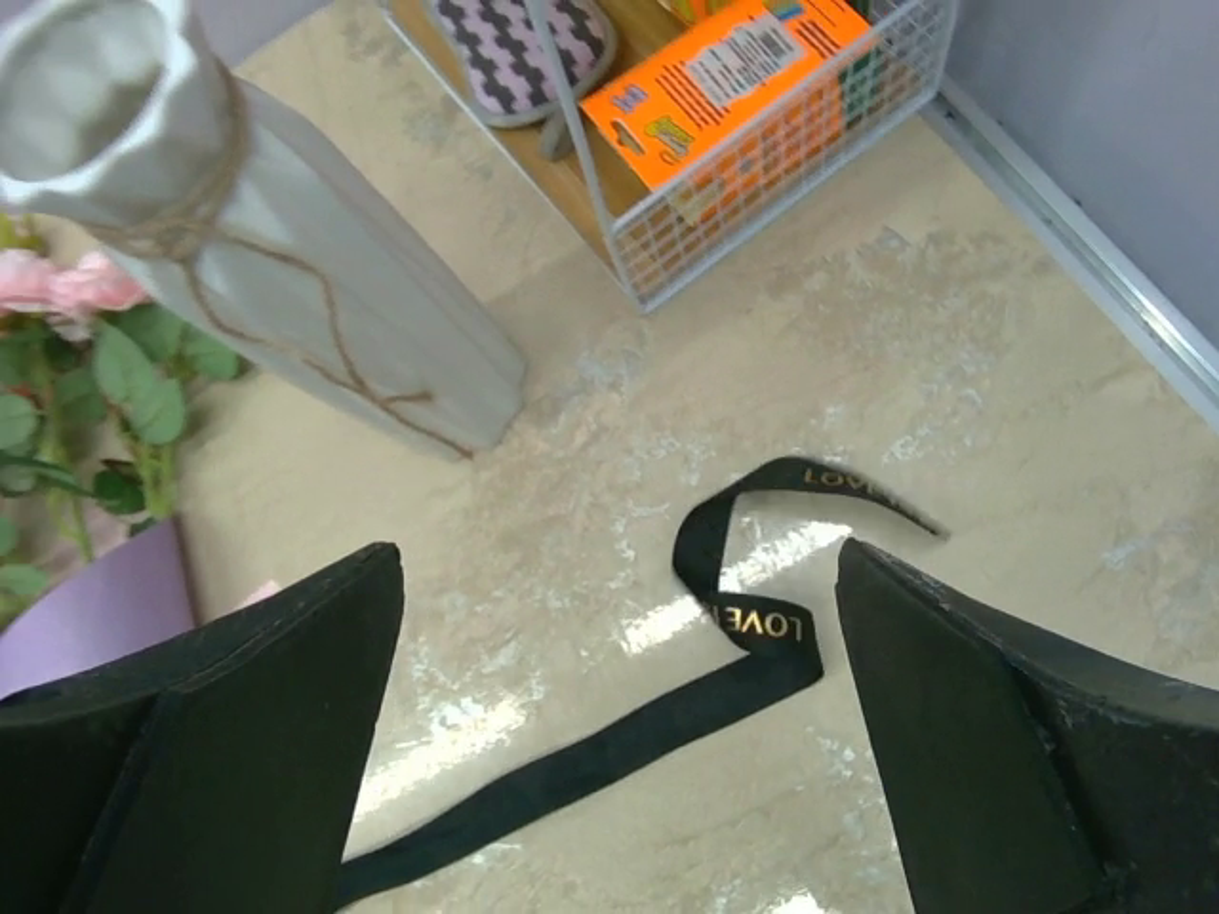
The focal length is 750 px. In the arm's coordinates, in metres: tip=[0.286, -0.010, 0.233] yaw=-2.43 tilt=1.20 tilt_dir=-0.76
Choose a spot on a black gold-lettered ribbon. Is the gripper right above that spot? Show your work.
Black gold-lettered ribbon: at (772, 629)
Spot straight below the gripper: (738, 646)
Offset right in the image ~ 0.016 m
Offset up in the image ~ 0.008 m
Image right, in the arm's axes = (cos(yaw), sin(yaw)) = (cos(-2.43), sin(-2.43)) = (-0.757, -0.653)
Image up, in the arm's axes = (-sin(yaw), cos(yaw)) = (0.653, -0.757)
Move = offset right * image right + offset up * image up = 0.016 * (-0.757, -0.653) + 0.008 * (0.653, -0.757) = (-0.007, -0.017) m
Target = tip + move = (0.286, -0.010) + (-0.007, -0.017) = (0.279, -0.027) m
Distance to move = sqrt((-0.007)**2 + (-0.017)**2) = 0.018 m
Lined up (within 0.02 m)? 0.018 < 0.02, so yes
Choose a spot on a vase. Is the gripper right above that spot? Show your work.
Vase: at (204, 185)
Spot straight below the gripper: (738, 646)
Offset right in the image ~ -0.117 m
Offset up in the image ~ 0.109 m
Image right, in the arm's axes = (cos(yaw), sin(yaw)) = (cos(-2.43), sin(-2.43)) = (-0.757, -0.653)
Image up, in the arm's axes = (-sin(yaw), cos(yaw)) = (0.653, -0.757)
Move = offset right * image right + offset up * image up = -0.117 * (-0.757, -0.653) + 0.109 * (0.653, -0.757) = (0.160, -0.006) m
Target = tip + move = (0.286, -0.010) + (0.160, -0.006) = (0.446, -0.016) m
Distance to move = sqrt(0.160**2 + (-0.006)**2) = 0.160 m
Lined up (within 0.02 m)? 0.160 >= 0.02, so no
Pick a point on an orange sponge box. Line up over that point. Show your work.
Orange sponge box: at (675, 109)
Spot straight below the gripper: (738, 646)
Offset right in the image ~ -0.011 m
Offset up in the image ~ 0.248 m
Image right, in the arm's axes = (cos(yaw), sin(yaw)) = (cos(-2.43), sin(-2.43)) = (-0.757, -0.653)
Image up, in the arm's axes = (-sin(yaw), cos(yaw)) = (0.653, -0.757)
Move = offset right * image right + offset up * image up = -0.011 * (-0.757, -0.653) + 0.248 * (0.653, -0.757) = (0.170, -0.181) m
Target = tip + move = (0.286, -0.010) + (0.170, -0.181) = (0.456, -0.191) m
Distance to move = sqrt(0.170**2 + (-0.181)**2) = 0.248 m
Lined up already (within 0.02 m)? 0.248 >= 0.02, so no
